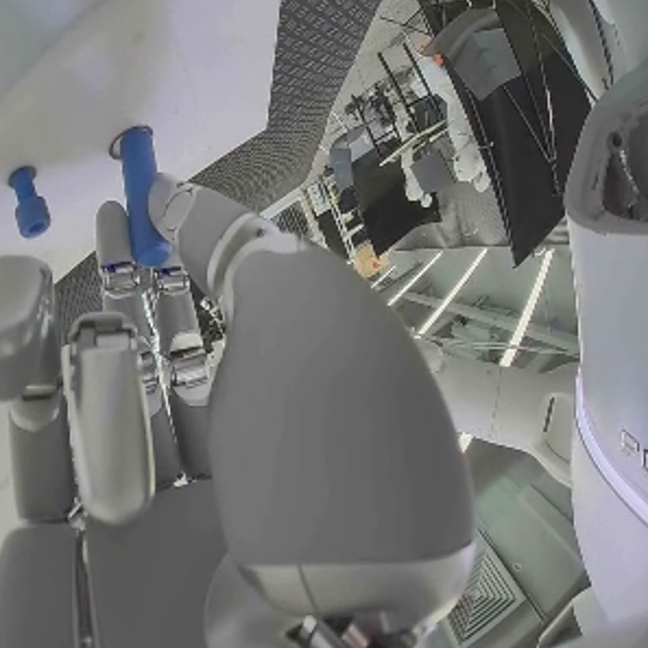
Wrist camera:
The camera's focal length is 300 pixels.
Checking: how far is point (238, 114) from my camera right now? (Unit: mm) 165 mm
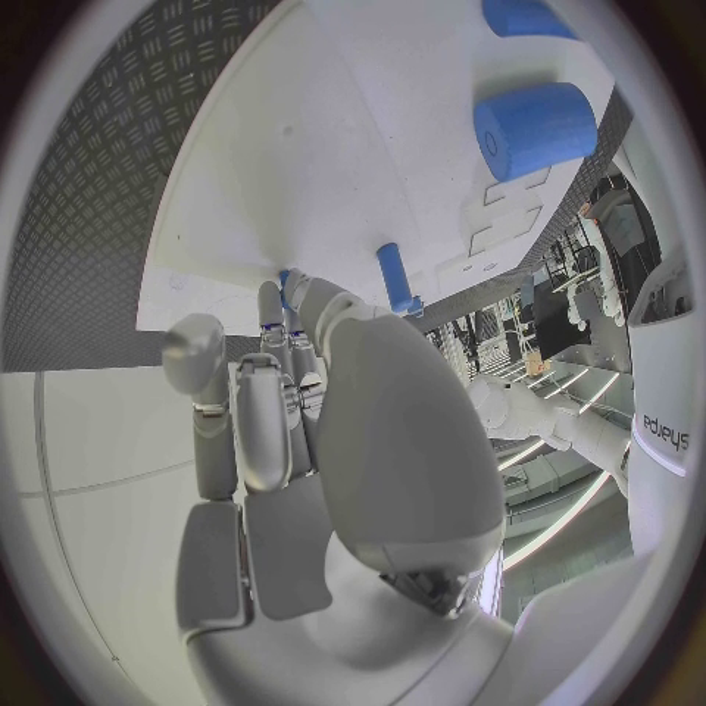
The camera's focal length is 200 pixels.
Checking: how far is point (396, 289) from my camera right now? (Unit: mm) 137 mm
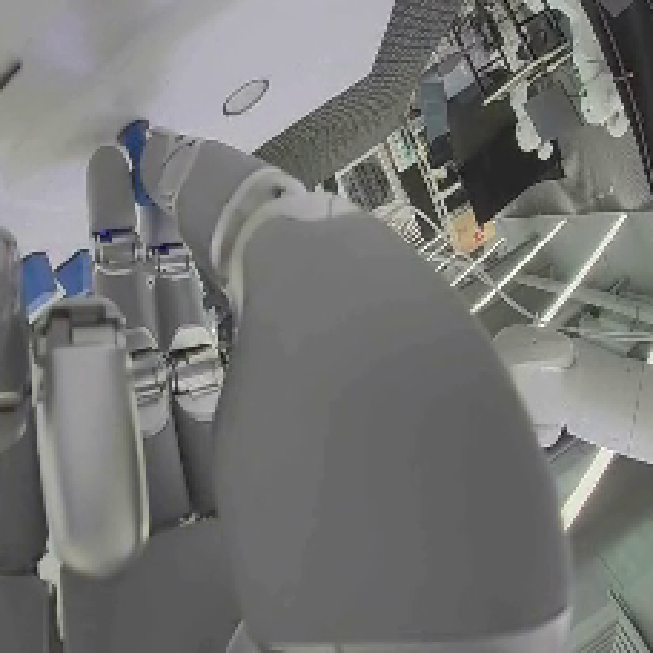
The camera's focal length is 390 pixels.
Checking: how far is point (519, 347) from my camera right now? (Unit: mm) 453 mm
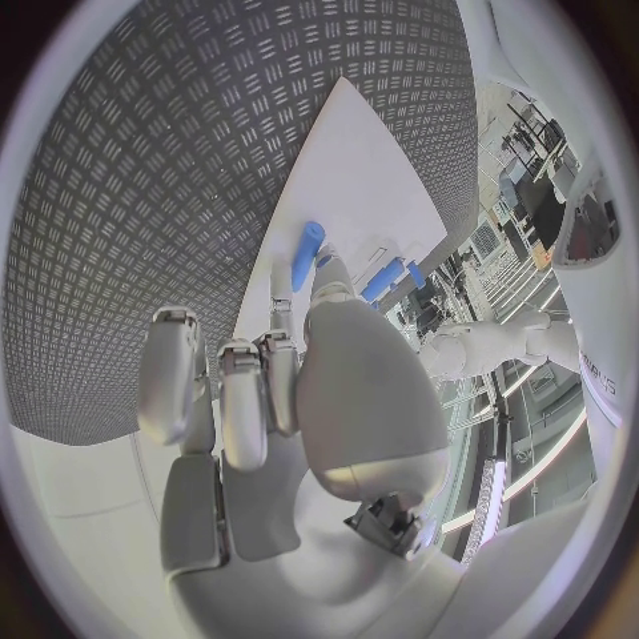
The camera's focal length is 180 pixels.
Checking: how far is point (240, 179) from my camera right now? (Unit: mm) 74 mm
